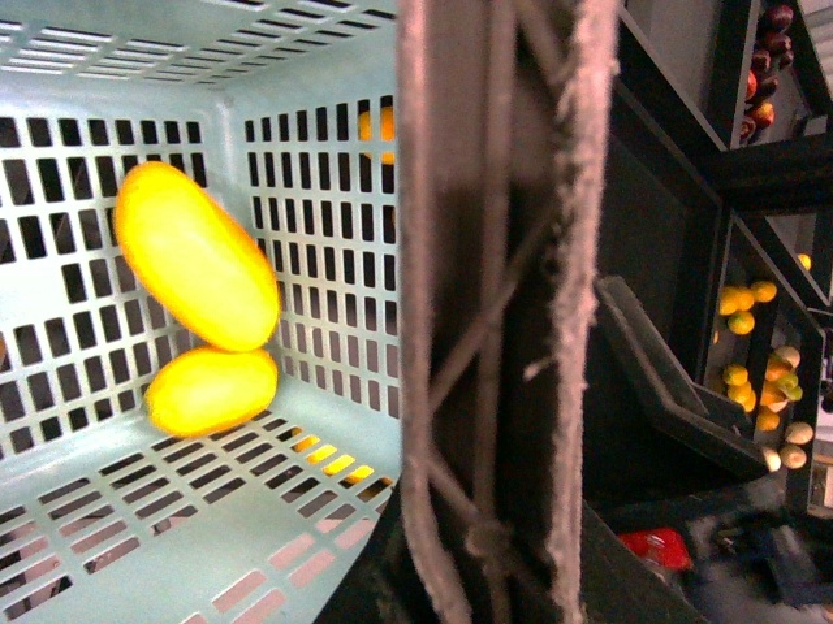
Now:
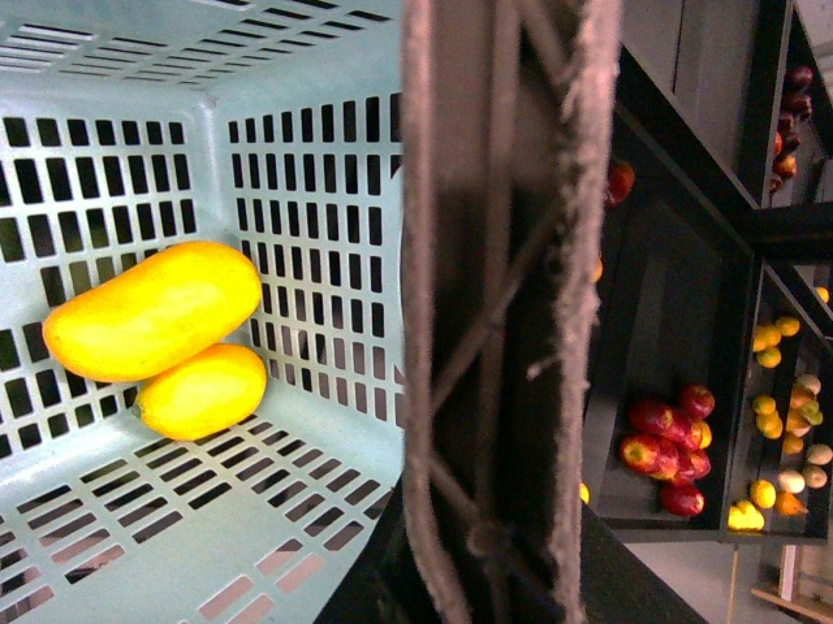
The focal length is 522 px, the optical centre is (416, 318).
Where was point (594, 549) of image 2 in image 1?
on the gripper
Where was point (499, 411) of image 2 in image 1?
on the gripper
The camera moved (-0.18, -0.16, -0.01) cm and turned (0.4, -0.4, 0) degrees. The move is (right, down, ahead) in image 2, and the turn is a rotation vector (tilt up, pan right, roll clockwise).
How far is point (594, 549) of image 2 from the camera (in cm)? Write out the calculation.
Same point in image 1: it moves with the camera, so can't triangulate
Depth by eye ≈ 6.3 cm
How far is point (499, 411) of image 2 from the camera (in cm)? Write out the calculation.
Same point in image 1: it moves with the camera, so can't triangulate
Depth by eye ≈ 5.3 cm
